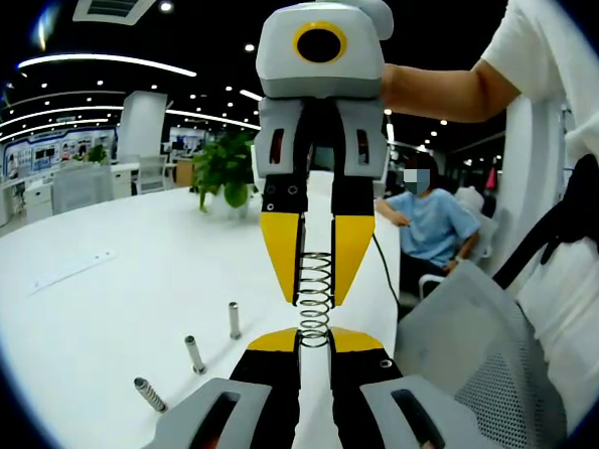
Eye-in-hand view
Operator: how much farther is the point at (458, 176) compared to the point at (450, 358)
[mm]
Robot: 3989
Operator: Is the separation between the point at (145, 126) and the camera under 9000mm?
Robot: Yep.
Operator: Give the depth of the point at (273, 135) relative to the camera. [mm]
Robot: 124
